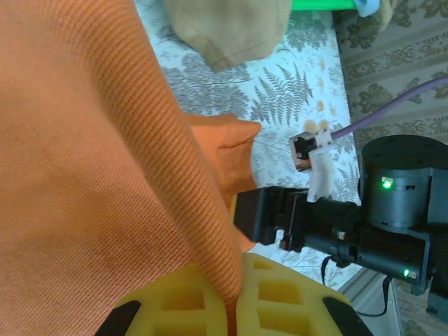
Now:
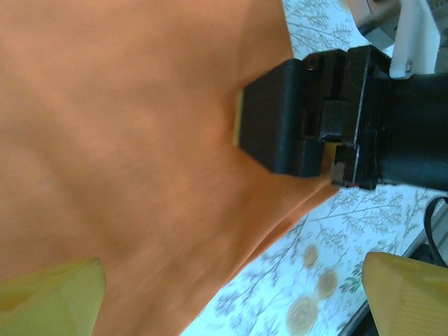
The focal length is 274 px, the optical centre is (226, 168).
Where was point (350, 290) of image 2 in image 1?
hidden
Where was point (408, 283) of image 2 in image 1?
on the gripper
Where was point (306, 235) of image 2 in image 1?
hidden
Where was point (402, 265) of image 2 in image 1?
on the gripper
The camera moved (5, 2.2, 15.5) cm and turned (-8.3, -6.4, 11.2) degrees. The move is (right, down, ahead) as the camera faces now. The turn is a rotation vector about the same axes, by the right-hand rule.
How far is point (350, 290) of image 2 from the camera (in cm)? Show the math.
Match in image 1: hidden, so can't triangulate
Depth ≈ 28.6 cm
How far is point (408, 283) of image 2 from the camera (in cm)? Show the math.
Match in image 1: it moves with the camera, so can't triangulate
Depth ≈ 7.0 cm
